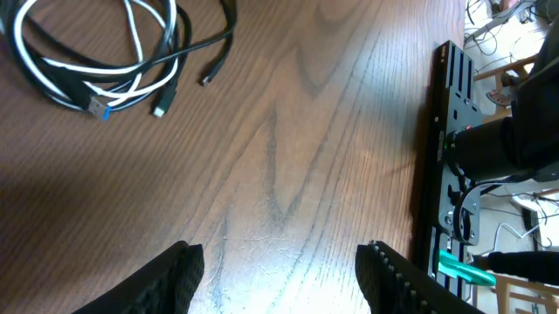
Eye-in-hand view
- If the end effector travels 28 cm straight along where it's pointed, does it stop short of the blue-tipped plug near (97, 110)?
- no
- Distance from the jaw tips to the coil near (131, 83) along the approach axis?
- 14.6 cm more.
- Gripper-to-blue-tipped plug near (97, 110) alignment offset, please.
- 12.8 cm left and 1.5 cm up.
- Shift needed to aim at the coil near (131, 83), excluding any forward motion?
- Adjust 11.3 cm left and 2.9 cm up.
